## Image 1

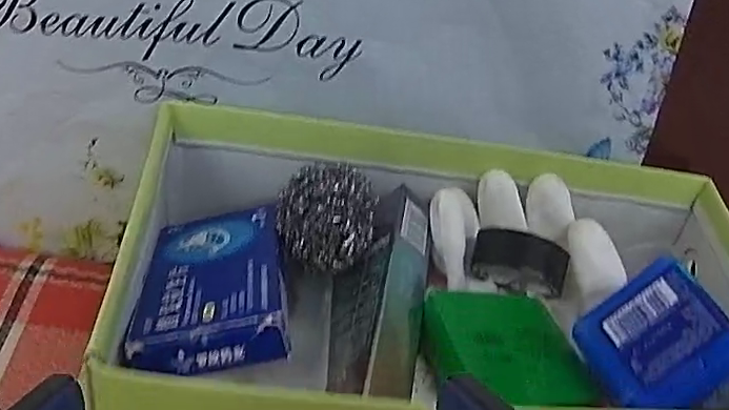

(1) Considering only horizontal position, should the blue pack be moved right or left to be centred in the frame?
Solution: right
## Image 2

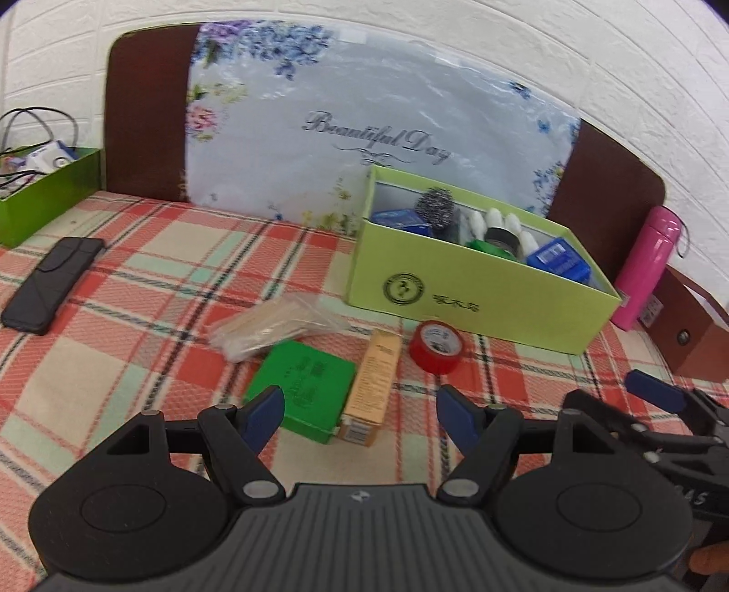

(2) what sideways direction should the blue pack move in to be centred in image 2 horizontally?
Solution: left
